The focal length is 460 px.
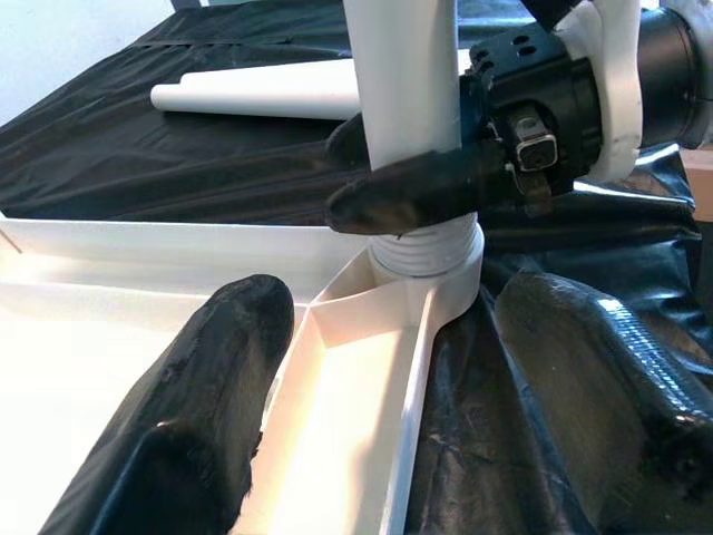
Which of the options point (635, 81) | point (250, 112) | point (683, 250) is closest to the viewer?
point (635, 81)

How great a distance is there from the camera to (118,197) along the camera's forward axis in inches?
14.10

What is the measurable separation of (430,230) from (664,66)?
10.0cm

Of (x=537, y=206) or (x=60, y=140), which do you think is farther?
(x=60, y=140)

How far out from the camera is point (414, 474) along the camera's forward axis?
0.551 feet

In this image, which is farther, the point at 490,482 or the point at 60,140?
the point at 60,140

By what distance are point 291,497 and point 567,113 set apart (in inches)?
6.60

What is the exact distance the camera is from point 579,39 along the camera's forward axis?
15.0 cm

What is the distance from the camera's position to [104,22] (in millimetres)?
668

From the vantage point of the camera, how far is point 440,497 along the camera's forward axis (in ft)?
0.528

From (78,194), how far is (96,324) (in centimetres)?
17.6

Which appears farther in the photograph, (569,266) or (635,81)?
(569,266)

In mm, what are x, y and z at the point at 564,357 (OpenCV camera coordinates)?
(35, 16, 77)

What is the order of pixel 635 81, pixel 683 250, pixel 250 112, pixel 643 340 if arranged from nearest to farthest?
1. pixel 643 340
2. pixel 635 81
3. pixel 683 250
4. pixel 250 112

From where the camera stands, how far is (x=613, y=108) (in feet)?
0.481

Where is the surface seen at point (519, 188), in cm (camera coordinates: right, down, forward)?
(5.7, -2.7, 16.2)

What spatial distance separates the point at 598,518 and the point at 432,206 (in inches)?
4.72

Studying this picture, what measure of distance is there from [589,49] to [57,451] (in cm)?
26.0

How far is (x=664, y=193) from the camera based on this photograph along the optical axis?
0.260 metres

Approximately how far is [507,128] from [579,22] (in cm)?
4.0

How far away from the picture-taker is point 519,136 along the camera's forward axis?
15.0cm

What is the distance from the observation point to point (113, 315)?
24.3cm

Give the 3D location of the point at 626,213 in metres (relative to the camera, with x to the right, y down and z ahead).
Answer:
(0.149, -0.029, 0.251)
